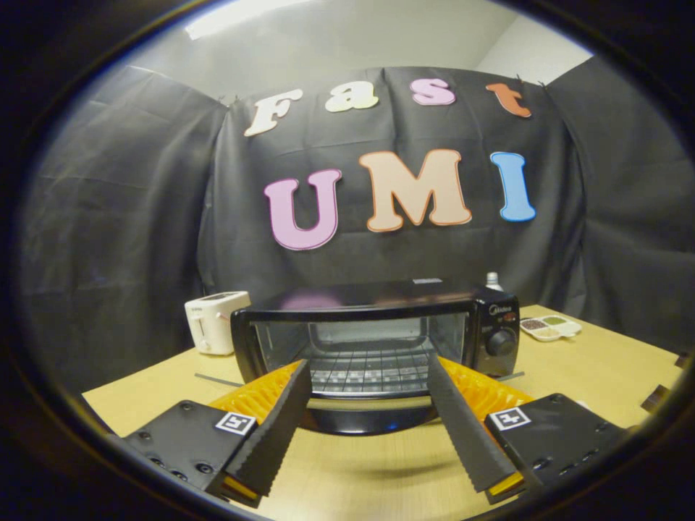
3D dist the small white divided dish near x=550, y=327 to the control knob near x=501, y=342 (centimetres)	42.5
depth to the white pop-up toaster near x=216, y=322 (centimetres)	51.5
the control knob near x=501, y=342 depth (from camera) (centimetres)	20.6
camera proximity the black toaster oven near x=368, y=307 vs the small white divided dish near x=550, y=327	black toaster oven
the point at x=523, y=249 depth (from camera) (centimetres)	67.3
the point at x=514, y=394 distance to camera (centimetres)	7.3
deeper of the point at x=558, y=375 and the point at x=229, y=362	point at x=229, y=362
